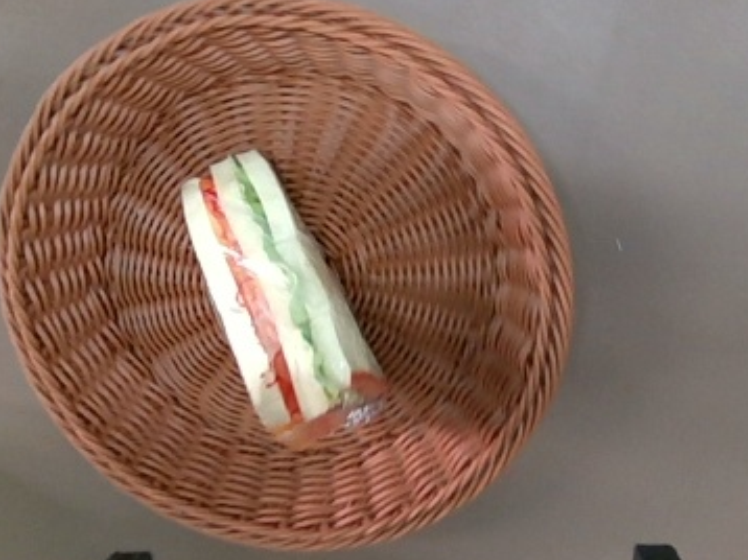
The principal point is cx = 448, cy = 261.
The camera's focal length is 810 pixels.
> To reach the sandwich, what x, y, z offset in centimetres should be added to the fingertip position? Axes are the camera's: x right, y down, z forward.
-6.6, -3.6, 21.1
